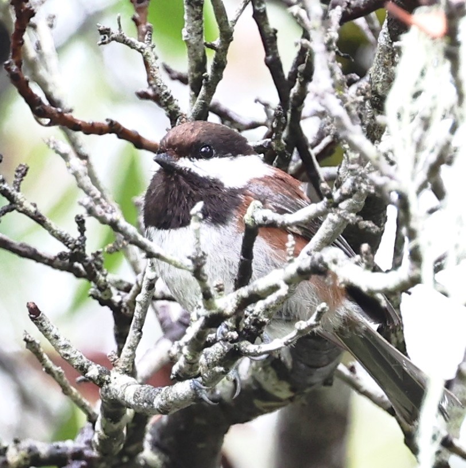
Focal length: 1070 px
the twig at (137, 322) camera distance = 25.9 centimetres
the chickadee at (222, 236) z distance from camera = 27.9 centimetres
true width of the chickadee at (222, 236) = 4.4 centimetres
